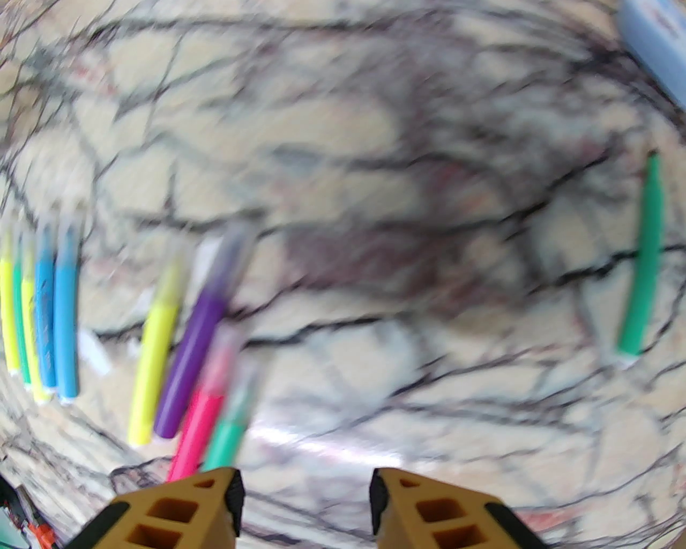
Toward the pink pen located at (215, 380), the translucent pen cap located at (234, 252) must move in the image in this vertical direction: down.
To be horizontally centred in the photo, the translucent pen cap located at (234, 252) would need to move right.
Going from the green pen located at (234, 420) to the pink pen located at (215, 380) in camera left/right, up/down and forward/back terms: 0.7 cm to the left, 2.3 cm up and 0.5 cm back.
